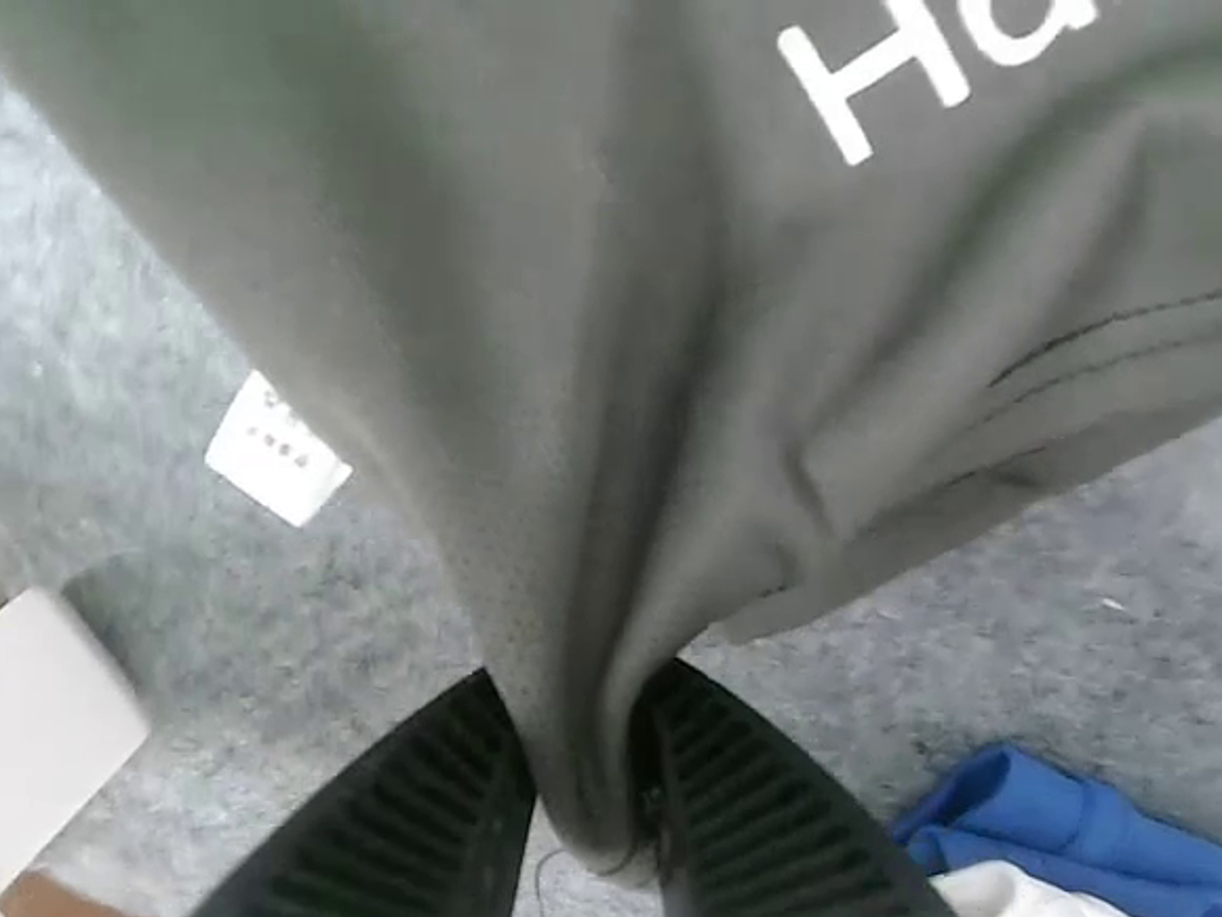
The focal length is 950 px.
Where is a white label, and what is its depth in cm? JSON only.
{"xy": [277, 450], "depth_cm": 18.9}
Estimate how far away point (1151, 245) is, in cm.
12.8
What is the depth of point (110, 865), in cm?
27.0
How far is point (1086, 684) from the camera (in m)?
0.178
